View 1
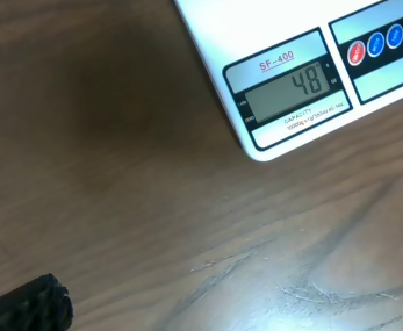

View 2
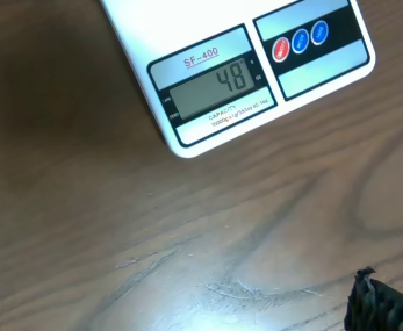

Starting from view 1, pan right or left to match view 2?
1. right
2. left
1. right
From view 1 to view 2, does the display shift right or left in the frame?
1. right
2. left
2. left
